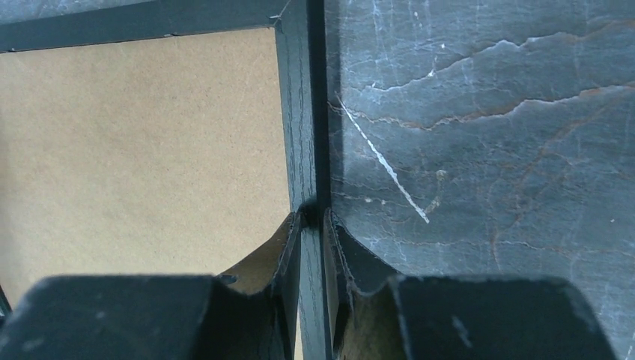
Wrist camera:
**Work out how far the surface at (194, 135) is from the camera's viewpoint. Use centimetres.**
About 18 centimetres from the camera.

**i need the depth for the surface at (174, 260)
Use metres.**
Close to 0.22 metres.

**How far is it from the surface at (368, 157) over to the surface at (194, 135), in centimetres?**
Roughly 10 centimetres in a straight line.

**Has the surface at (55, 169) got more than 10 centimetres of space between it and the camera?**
Yes

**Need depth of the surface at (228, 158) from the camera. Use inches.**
The camera is 7 inches from the surface at (228, 158).

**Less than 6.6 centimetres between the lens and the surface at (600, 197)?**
No

